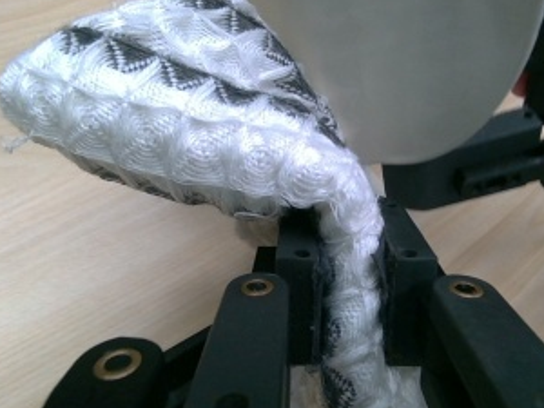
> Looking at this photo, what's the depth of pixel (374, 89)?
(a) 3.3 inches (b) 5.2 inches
a
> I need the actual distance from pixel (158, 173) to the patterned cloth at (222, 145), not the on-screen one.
0.5 inches
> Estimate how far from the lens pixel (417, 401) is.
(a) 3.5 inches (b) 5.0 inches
a
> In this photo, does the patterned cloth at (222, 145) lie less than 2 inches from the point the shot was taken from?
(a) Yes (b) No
b
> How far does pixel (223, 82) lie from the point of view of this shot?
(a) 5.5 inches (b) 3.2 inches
b
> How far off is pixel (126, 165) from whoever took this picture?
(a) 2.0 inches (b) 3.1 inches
b
